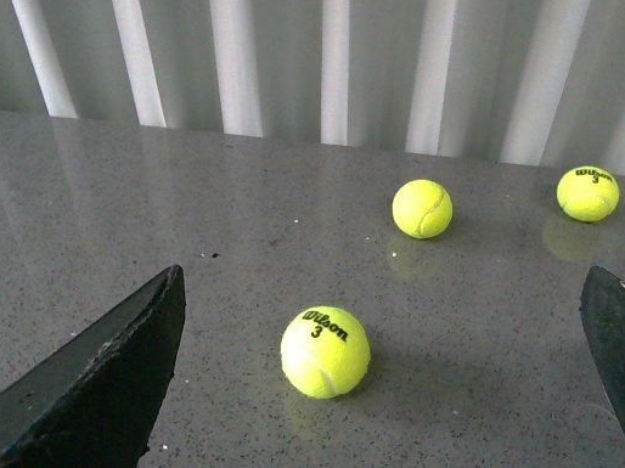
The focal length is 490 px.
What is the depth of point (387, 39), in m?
0.655
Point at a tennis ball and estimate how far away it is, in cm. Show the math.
Pixel: (326, 350)
Endpoints: (325, 306), (325, 398)
Size in the image = 398 - 306 = 92 px
Physical size ≈ 6.5 cm
Distance from the camera = focal length · physical size / size in the image = 490 · 6.5 / 92 = 34.6 cm
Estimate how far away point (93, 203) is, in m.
0.587
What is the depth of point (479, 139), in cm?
72.2
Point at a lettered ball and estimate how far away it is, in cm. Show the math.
Pixel: (587, 190)
Endpoints: (588, 165), (588, 221)
Size in the image = 221 - 165 = 56 px
Physical size ≈ 6.9 cm
Distance from the camera = focal length · physical size / size in the image = 490 · 6.9 / 56 = 60.4 cm
